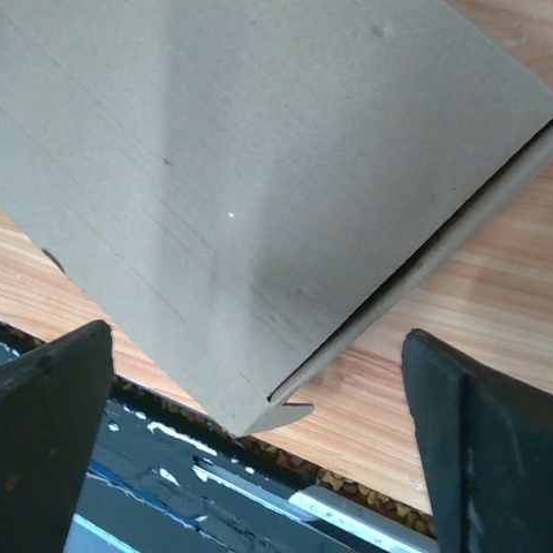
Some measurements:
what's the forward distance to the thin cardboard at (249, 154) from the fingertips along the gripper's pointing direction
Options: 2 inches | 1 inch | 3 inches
2 inches
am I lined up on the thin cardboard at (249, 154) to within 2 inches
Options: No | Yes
Yes
